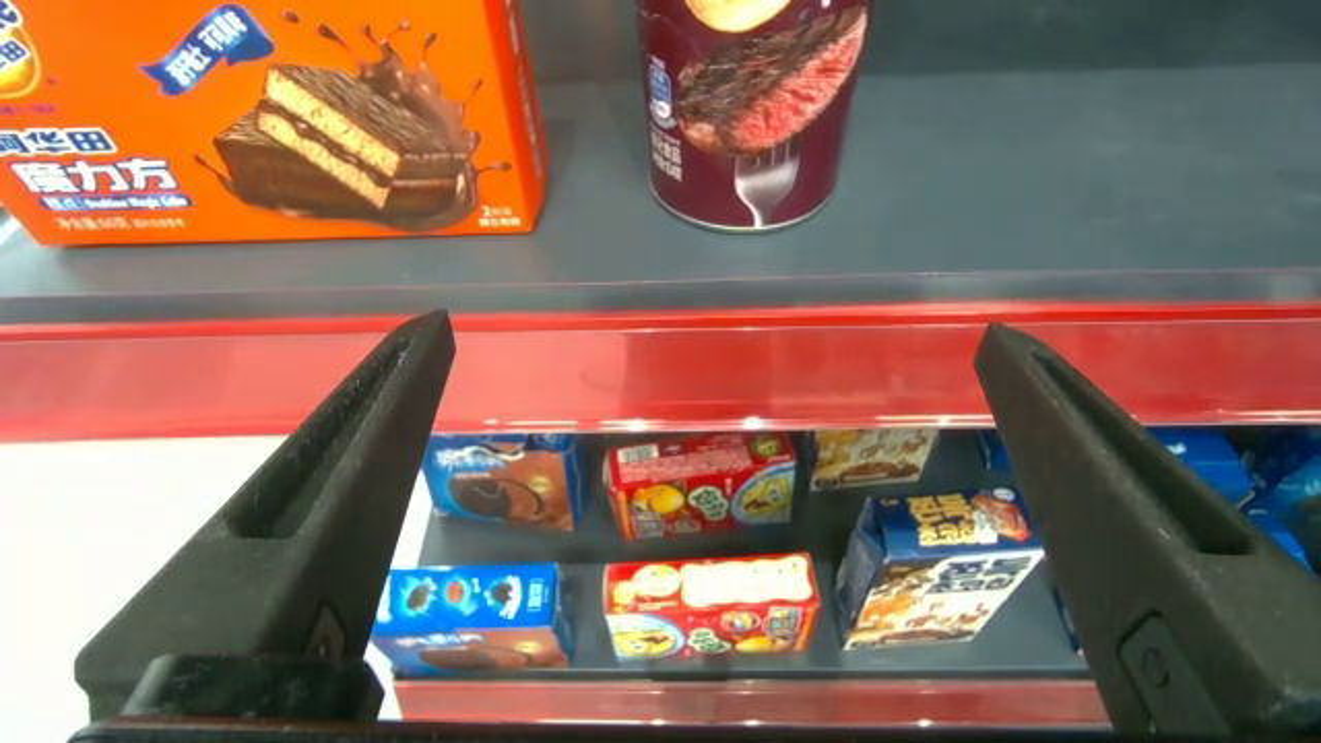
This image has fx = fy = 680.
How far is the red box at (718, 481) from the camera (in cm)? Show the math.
True size ≈ 14.7 cm
Edge pixels: (613, 493), (793, 473)
Size in pixels = √((793 − 613)² + (493 − 473)²) = 181 px
Depth = focal length × true size / size in pixels = 680 × 14.7 / 181 = 55.2 cm
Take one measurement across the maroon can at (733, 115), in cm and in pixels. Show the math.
True size ≈ 6.0 cm
Edge pixels: (649, 115), (845, 115)
Size in pixels = 845 − 649 = 196 px
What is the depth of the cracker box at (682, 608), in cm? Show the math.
True size ≈ 14.7 cm
Edge pixels: (607, 613), (818, 601)
Size in pixels = √((818 − 607)² + (613 − 601)²) = 211 px
Depth = focal length × true size / size in pixels = 680 × 14.7 / 211 = 47.4 cm
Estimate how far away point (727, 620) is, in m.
0.477
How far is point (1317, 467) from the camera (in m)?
0.494
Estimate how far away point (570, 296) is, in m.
0.214
